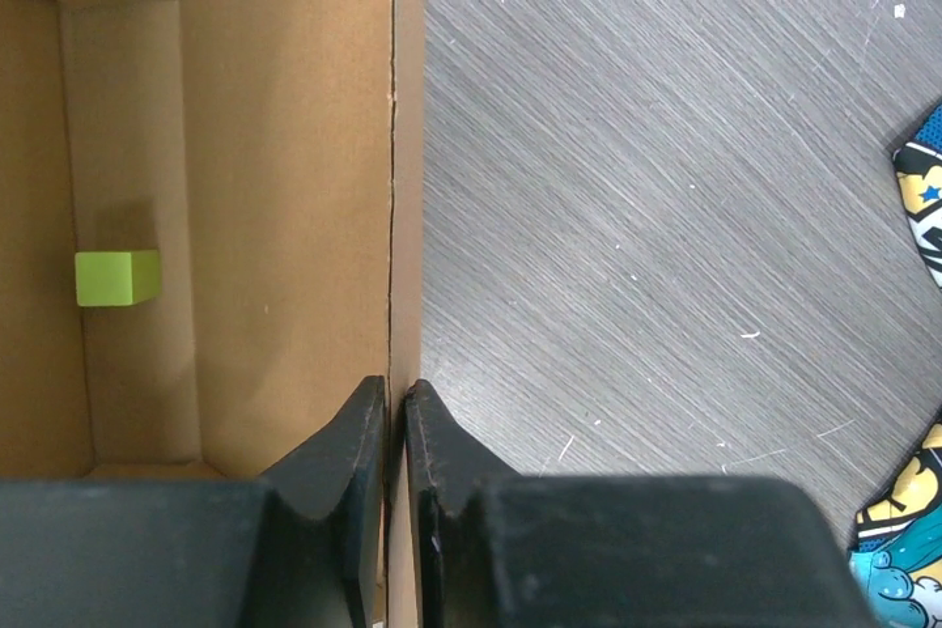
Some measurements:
Question: Is the small green block at column 115, row 274 more than 0.05 metres in width? Return JSON.
Answer: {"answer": false}

Question: Depth estimate for the small green block at column 115, row 274, please. (Unit: meters) Return JSON.
Answer: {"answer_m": 0.269}

Question: camera to the box at column 192, row 130 distance pls
(Unit: meters) Return JSON.
Answer: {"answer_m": 0.263}

